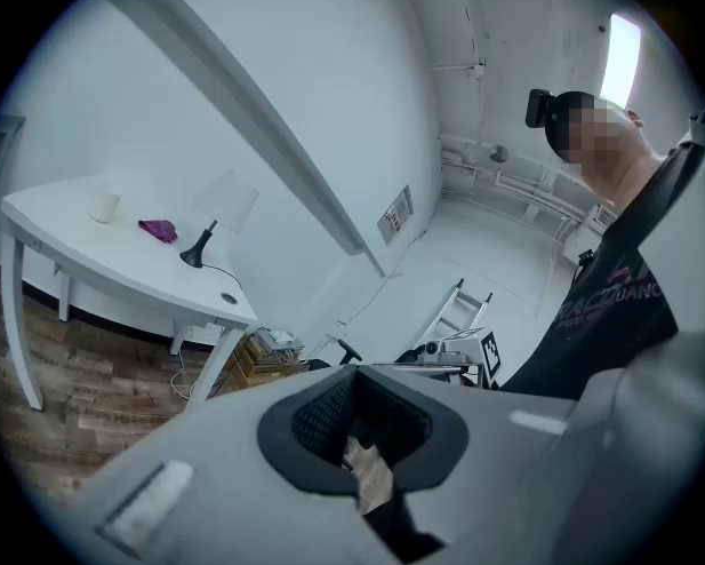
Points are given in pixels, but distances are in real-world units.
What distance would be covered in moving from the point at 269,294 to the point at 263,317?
211 mm

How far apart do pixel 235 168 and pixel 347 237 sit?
1.00 m

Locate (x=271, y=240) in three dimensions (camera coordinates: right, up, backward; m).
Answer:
(-0.513, 0.264, -1.017)

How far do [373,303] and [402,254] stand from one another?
73.6cm

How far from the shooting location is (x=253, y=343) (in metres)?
1.07

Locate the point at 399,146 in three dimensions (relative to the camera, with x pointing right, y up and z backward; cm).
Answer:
(38.4, 111.2, -117.4)

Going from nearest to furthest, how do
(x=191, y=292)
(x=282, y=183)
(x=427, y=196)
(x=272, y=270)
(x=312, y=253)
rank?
(x=191, y=292) < (x=282, y=183) < (x=272, y=270) < (x=312, y=253) < (x=427, y=196)

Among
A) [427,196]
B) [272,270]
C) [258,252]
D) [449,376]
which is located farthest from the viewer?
[427,196]

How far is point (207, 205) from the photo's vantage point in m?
0.42

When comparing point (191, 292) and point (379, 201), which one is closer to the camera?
point (191, 292)

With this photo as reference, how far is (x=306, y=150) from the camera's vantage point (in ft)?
2.43

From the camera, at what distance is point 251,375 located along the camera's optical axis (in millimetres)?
1009

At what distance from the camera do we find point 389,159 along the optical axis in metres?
1.17

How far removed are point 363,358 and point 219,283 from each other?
1739 mm

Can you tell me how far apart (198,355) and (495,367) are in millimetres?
1508

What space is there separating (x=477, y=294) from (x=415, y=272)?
77.2 cm

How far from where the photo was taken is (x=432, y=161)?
5.343 ft

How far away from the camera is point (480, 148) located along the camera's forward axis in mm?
1293

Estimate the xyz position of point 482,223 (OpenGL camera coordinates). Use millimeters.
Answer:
(1762, 794, -1945)

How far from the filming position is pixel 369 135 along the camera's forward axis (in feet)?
3.09

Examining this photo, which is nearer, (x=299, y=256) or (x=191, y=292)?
(x=191, y=292)

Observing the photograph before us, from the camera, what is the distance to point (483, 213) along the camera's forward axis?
1.98m

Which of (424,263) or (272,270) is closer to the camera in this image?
(272,270)
